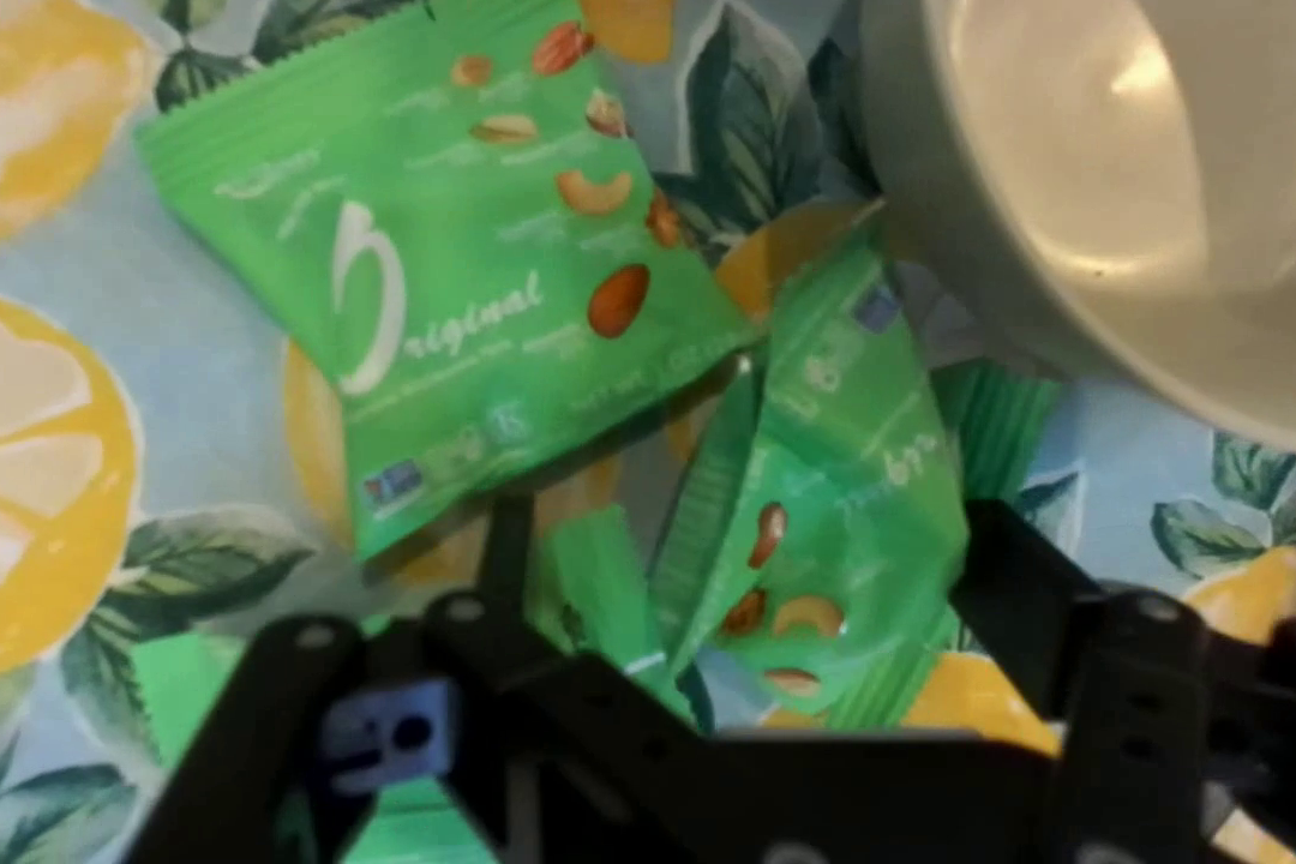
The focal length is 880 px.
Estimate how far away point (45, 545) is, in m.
0.168
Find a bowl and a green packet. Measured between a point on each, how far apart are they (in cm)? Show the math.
Bowl: pixel (1107, 133), depth: about 18.9 cm
Green packet: pixel (408, 178), depth: about 15.5 cm
Offset across the image: about 14.4 cm
Depth offset = 18.9 - 15.5 = 3.4 cm
Distance = sqrt(offset across the image^2 + depth offset^2) = sqrt(14.4^2 + 3.4^2) = 14.8 cm
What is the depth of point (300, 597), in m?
0.174
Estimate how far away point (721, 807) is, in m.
0.075
